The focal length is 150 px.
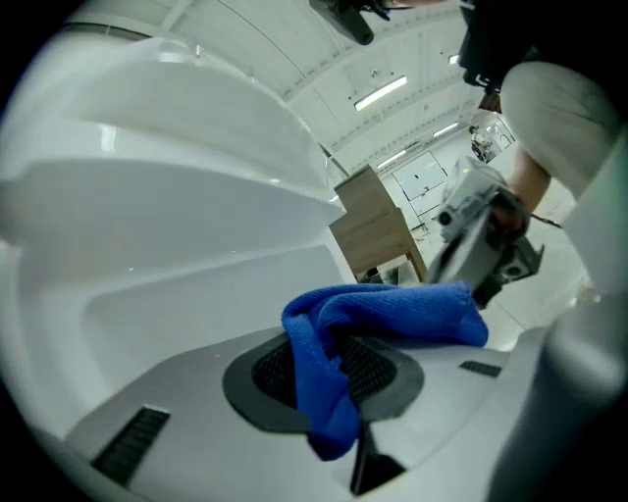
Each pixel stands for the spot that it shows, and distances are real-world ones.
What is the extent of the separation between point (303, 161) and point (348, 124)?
153.48 inches

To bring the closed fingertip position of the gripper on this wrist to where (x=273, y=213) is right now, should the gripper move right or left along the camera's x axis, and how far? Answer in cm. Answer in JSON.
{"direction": "left", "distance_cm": 3.8}

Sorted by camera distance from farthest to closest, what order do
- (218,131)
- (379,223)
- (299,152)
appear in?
(379,223), (299,152), (218,131)

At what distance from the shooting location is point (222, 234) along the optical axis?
8.2 centimetres

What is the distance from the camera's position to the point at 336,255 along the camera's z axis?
21.1cm

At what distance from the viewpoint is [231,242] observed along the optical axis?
0.298 feet

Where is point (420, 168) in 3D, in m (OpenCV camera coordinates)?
(2.706, -2.128, 3.078)

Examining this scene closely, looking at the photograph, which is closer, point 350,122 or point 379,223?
point 379,223

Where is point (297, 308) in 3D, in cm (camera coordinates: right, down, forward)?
(-1.2, 3.9, 9.6)

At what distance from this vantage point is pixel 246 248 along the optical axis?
10.6cm

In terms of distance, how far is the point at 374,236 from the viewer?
82.9 centimetres

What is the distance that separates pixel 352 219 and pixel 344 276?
2.422ft

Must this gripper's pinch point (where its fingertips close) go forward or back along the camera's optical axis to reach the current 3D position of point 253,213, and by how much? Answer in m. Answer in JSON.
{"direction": "back", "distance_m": 0.022}

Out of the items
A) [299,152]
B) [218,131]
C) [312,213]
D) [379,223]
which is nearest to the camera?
[218,131]

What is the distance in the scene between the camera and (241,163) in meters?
0.07

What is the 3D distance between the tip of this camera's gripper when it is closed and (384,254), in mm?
802

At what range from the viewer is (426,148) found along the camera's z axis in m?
2.96

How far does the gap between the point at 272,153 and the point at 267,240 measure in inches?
2.62

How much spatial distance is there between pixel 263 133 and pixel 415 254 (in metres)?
0.86

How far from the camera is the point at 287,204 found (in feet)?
0.35

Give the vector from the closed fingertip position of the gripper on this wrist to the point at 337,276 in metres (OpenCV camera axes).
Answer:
(0.020, -0.018, 0.086)

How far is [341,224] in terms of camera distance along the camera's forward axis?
92.0 cm

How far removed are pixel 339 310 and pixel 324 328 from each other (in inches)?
0.60

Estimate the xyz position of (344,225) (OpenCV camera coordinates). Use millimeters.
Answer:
(182, -158, 913)

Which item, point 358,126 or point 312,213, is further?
point 358,126

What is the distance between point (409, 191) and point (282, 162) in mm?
4226

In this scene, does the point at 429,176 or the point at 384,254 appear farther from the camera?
the point at 429,176
